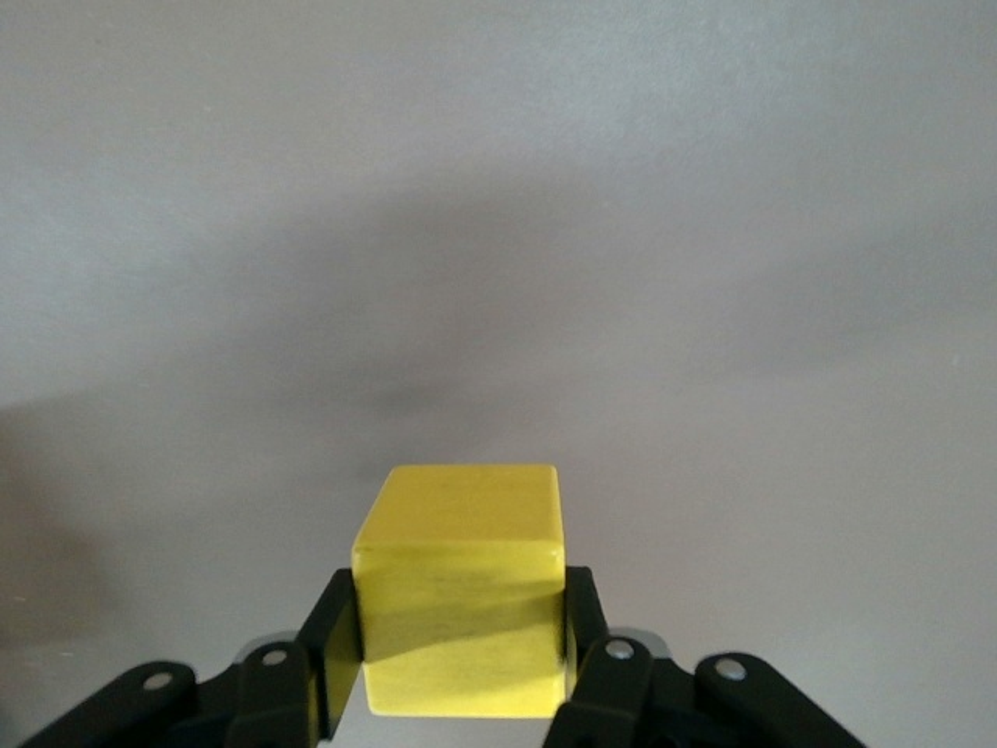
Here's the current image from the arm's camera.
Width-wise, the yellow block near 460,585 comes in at 5 cm.
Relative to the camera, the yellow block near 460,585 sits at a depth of 14 cm.
